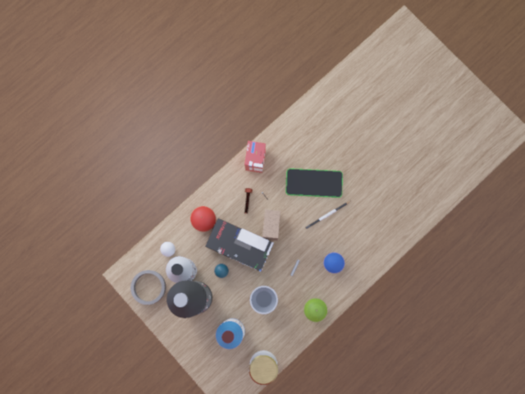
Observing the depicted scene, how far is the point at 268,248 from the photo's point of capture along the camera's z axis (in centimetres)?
158.7

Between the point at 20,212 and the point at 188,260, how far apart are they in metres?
1.146

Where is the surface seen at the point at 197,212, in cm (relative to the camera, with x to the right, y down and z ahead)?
(-17.6, 4.1, 160.5)

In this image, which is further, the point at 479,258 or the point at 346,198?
the point at 479,258

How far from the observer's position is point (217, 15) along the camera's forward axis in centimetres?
250.4

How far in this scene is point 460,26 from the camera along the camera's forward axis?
2.490 m

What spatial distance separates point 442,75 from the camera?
5.643 ft

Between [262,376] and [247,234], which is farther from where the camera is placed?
[247,234]

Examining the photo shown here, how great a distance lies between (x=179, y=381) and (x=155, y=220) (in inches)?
24.79

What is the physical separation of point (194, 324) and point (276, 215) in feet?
1.226

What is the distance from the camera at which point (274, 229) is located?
5.141 feet

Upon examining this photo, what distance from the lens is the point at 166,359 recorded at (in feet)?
7.530

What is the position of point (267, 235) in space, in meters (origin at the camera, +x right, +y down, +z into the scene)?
(0.014, 0.102, 1.565)

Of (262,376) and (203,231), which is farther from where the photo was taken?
(203,231)

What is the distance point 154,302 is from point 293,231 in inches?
16.68

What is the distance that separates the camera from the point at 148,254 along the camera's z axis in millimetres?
1649

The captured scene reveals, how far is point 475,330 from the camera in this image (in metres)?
2.304

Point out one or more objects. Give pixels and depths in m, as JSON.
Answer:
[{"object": "bottle", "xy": [189, 299], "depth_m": 1.348}]
